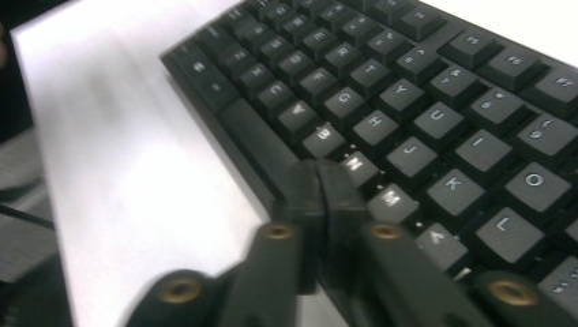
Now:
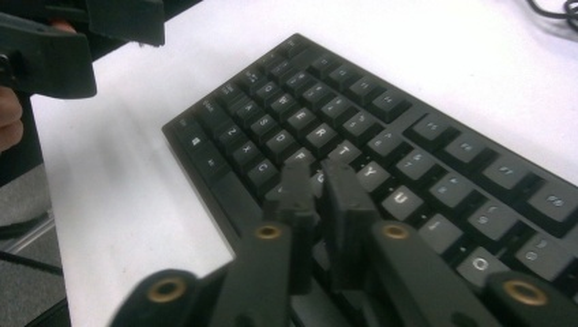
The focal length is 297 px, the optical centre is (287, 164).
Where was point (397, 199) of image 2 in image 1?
[433, 116]
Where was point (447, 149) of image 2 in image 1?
[491, 63]
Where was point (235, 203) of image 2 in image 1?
[244, 128]
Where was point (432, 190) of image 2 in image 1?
[474, 105]
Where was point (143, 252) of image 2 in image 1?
[142, 185]
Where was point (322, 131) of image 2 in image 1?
[343, 50]
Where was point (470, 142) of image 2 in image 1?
[519, 55]
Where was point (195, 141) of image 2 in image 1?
[197, 66]
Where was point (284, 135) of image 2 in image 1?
[299, 56]
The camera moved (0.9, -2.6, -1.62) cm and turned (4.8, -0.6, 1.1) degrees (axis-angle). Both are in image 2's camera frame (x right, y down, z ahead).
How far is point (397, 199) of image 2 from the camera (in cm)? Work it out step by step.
In image 1: (433, 116)
Lens distortion: small
Without the rotation = (433, 116) rotated by (-4.8, 0.6, -1.1) degrees = (435, 138)
Disparity in y = 138 - 199 = -61 px
Pixels from centre = 138 - 164 = -26 px
Depth = (focal length * move down - pixels from centre * move ahead) / disparity = (297 * (-2.6) - (-26) * (-1.62)) / (-61) = (-772.2 - 42.12) / (-61) = -814.32 / (-61) = 13.3 cm
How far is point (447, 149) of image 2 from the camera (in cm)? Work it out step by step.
In image 1: (491, 63)
Lens distortion: small
Without the rotation = (491, 63) rotated by (-4.8, 0.6, -1.1) degrees = (489, 86)
Disparity in y = 86 - 149 = -63 px
Pixels from centre = 86 - 164 = -78 px
Depth = (focal length * move down - pixels from centre * move ahead) / disparity = (297 * (-2.6) - (-78) * (-1.62)) / (-63) = (-772.2 - 126.36) / (-63) = -898.56 / (-63) = 14.3 cm
